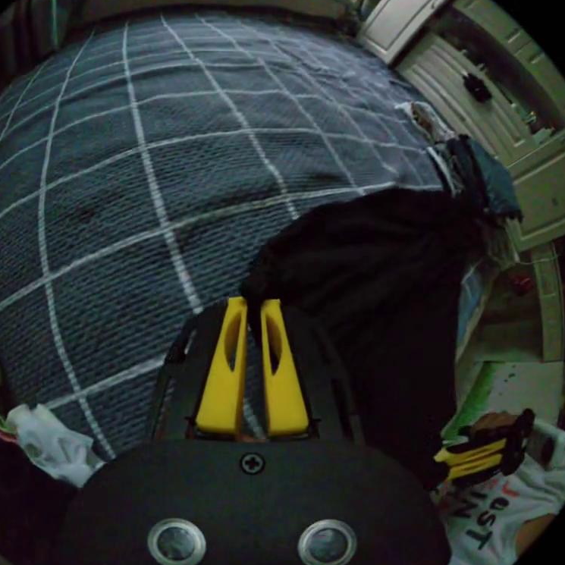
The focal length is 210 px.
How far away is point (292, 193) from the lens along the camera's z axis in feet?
1.174

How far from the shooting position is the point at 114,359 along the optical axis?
197 millimetres

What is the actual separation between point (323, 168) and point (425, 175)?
542 mm

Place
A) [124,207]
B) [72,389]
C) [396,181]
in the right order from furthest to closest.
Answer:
[396,181], [124,207], [72,389]

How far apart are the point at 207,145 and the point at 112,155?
169 millimetres

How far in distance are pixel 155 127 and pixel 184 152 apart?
0.317ft

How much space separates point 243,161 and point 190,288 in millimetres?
238

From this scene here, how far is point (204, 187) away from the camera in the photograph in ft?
0.967

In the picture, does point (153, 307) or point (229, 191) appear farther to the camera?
point (229, 191)

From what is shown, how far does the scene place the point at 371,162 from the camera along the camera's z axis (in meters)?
0.513

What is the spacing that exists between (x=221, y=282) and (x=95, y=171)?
0.963ft

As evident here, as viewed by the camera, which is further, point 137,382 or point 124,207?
point 124,207

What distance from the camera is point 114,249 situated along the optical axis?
231mm

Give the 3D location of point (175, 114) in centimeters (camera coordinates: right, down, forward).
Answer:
(-19.7, -33.9, 31.4)

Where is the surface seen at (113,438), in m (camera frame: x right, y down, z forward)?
(-0.209, 0.196, 0.165)

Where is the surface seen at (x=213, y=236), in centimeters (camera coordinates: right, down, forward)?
(-9.6, -6.7, 28.7)

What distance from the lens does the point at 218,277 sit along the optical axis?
27.6cm

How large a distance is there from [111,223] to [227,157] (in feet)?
0.717

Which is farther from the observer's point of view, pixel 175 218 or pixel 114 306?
pixel 175 218

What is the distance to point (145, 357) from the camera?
214 millimetres

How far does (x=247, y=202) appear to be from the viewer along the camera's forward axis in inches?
12.49

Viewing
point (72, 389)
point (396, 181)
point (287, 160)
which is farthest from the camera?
point (396, 181)

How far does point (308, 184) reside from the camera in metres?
0.380
